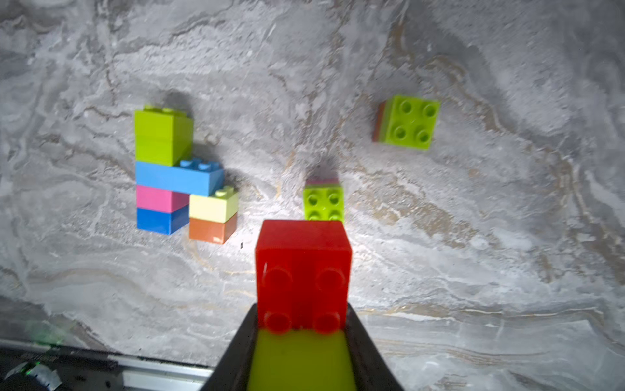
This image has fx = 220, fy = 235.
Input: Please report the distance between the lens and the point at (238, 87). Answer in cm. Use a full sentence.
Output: In camera coordinates, the point at (238, 87) has a depth of 19.4 cm.
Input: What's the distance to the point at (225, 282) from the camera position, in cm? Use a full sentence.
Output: The point at (225, 282) has a depth from the camera of 23.1 cm.
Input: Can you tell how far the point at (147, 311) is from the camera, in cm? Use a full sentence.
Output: Seen from the camera, the point at (147, 311) lies at a depth of 24.4 cm.
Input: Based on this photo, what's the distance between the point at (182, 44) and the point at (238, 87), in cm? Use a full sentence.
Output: The distance of the point at (182, 44) from the point at (238, 87) is about 5.9 cm.
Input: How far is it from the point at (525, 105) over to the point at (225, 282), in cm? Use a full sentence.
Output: Measured in 3D, the distance from the point at (525, 105) to the point at (225, 282) is 31.5 cm.
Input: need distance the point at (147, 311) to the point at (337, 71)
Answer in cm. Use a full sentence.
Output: The estimated distance from the point at (337, 71) to the point at (147, 311) is 30.6 cm.
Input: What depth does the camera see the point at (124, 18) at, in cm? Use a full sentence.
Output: From the look of it, the point at (124, 18) is 18.9 cm from the camera.
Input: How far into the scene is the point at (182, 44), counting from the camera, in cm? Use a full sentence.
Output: The z-distance from the camera to the point at (182, 44) is 19.0 cm.
